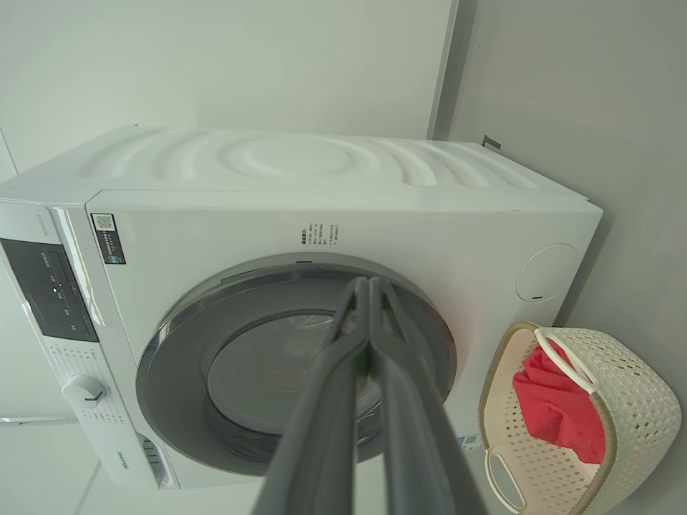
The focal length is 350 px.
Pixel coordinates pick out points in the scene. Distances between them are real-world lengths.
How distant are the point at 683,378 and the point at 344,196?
1.488 ft

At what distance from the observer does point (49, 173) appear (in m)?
0.42

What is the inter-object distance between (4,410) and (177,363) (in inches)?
51.28

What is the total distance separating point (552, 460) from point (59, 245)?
2.401ft

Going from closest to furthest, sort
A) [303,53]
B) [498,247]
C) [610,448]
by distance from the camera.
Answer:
[610,448], [498,247], [303,53]

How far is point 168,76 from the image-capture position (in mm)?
803

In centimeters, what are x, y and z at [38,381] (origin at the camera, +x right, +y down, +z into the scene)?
(-101.1, 41.1, 116.5)

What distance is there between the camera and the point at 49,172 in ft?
1.39

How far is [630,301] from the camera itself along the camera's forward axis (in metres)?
0.46

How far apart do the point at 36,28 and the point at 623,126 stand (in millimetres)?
1078

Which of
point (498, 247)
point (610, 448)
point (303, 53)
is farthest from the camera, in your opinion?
point (303, 53)

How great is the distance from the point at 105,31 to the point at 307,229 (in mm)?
724

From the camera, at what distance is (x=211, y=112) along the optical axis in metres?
0.86

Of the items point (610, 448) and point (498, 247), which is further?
point (498, 247)

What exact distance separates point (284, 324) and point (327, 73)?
65.7 centimetres

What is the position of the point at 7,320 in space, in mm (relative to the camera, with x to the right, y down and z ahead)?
(-986, 186, 1030)

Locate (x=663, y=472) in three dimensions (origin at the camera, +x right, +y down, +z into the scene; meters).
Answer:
(0.396, 0.268, 0.410)

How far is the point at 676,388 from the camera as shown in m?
0.40

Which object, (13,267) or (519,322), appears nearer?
(13,267)

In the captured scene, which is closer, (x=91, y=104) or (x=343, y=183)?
(x=343, y=183)

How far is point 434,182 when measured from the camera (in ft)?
1.53

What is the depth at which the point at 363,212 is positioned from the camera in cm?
40.3

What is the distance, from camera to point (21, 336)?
107.2 cm
